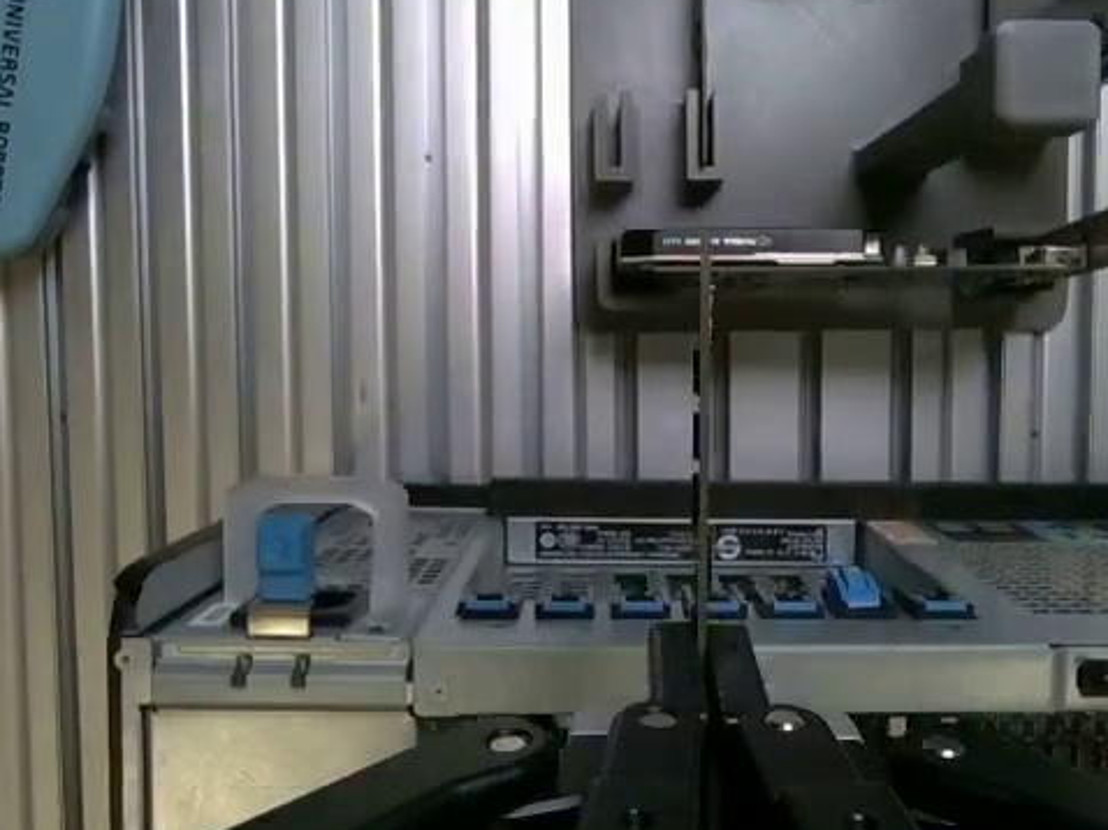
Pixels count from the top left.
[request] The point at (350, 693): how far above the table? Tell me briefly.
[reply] It's 16.8 cm up.
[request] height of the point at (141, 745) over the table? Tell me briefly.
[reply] Its height is 16.5 cm.
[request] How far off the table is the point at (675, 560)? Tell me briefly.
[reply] It's 1.7 cm up.
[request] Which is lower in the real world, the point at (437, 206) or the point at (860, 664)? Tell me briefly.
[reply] The point at (437, 206) is lower.
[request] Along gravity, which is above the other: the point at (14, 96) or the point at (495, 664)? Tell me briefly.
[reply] It's the point at (495, 664).
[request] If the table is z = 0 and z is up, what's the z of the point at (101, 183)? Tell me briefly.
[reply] Its height is 0.0 cm.
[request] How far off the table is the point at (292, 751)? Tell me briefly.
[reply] Its height is 16.4 cm.
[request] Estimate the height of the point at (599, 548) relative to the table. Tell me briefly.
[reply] It's 1.5 cm up.
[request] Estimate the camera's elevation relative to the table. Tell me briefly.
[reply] It's 38.5 cm up.
